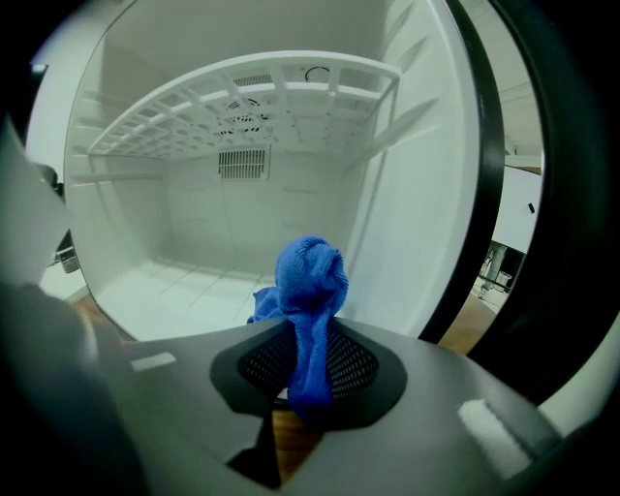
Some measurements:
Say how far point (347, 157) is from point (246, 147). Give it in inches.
6.7
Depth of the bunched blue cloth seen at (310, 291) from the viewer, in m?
0.088
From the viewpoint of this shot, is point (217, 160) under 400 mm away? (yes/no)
yes
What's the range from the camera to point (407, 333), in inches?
2.6
